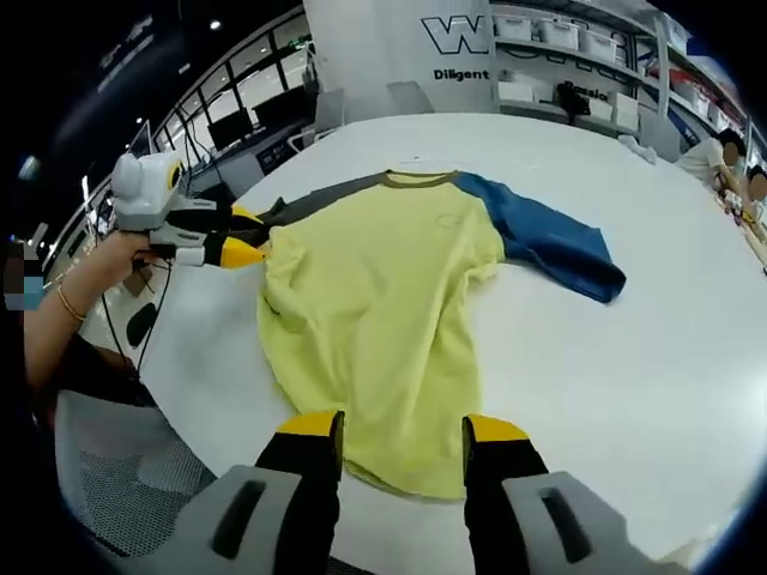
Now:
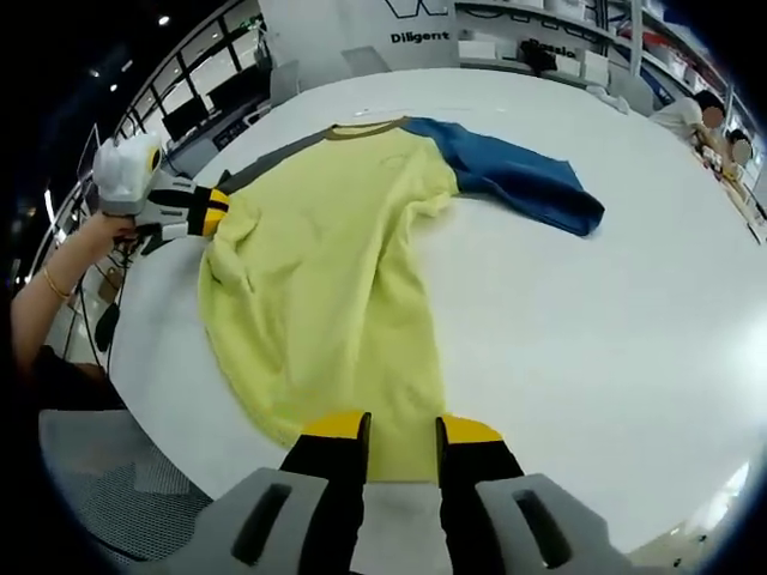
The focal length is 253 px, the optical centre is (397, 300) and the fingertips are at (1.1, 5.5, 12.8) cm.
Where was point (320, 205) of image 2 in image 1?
[379, 254]
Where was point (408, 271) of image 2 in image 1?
[461, 331]
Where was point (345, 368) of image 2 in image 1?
[405, 409]
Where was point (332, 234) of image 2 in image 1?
[393, 286]
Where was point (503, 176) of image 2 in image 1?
[544, 248]
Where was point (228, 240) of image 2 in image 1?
[275, 275]
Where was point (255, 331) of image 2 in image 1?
[322, 368]
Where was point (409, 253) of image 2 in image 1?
[463, 315]
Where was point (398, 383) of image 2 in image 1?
[448, 422]
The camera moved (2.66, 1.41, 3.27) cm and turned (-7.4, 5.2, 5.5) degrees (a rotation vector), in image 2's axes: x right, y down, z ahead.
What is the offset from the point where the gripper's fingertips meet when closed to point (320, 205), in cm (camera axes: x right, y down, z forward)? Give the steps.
Same point in image 1: (379, 254)
Lens distortion: too large to triangulate
Depth by eye ≈ 22.7 cm
Right of the camera ≈ -7.5 cm
Down from the camera ≈ -9.3 cm
Offset = (right, down, depth) - fingertips = (-7.5, -9.3, 22.7) - (1.1, 5.5, 12.8) = (-8.6, -14.8, 9.9) cm
Is that point where the fingertips would close? no
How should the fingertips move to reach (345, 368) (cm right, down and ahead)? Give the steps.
Same point in image 1: (405, 409)
Lens distortion: small
With the camera's turn undone = (405, 409) rotated by (7.4, -5.2, -5.5) degrees = (391, 372)
Parallax in x = 391 - 345 = 46 px
Pixels from centre = 391 - 397 = -6 px
Depth = (focal length × move right - pixels from centre × move ahead) / parallax = (253 × 2.66 - (-6) × 3.27) / 46 = (672.98 - (-19.62)) / 46 = 692.6 / 46 = 15.1 cm
Right of the camera ≈ -3.2 cm
Down from the camera ≈ 4.2 cm
Offset = (right, down, depth) - fingertips = (-3.2, 4.2, 15.1) - (1.1, 5.5, 12.8) = (-4.3, -1.3, 2.3) cm
Is that point where the fingertips would close? no
